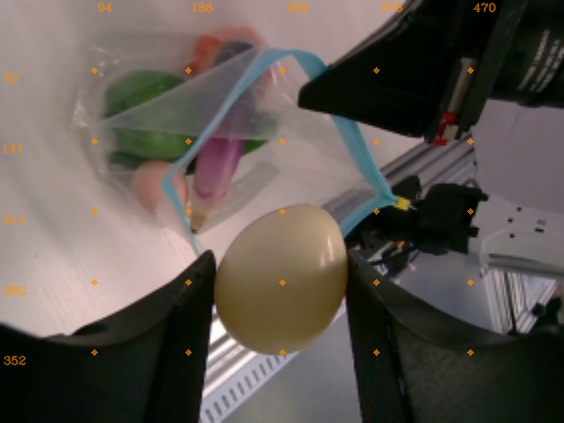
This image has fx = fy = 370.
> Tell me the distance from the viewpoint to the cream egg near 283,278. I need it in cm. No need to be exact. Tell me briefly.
Around 13 centimetres.
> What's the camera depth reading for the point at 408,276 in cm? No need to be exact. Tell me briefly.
Around 63 centimetres.
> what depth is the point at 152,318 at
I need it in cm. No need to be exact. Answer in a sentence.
Its depth is about 8 centimetres.
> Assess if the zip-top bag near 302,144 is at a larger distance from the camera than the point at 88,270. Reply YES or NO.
YES
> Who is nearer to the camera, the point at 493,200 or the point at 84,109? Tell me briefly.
Looks like the point at 84,109.
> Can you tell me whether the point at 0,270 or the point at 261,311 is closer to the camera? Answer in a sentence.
The point at 261,311 is closer to the camera.
